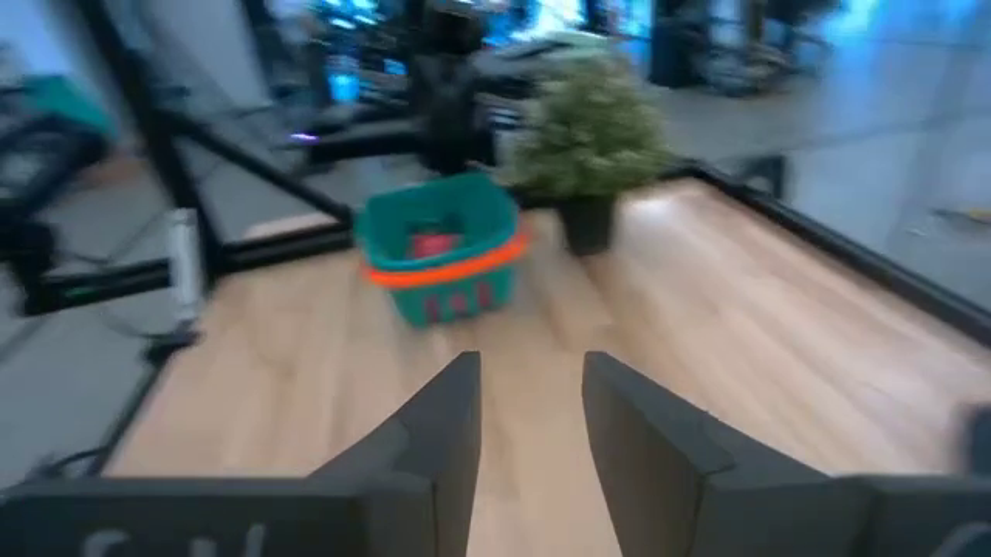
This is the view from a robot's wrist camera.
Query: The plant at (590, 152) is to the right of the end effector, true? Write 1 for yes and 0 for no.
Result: 1
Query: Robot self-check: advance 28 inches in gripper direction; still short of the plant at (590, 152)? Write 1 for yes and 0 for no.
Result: 0
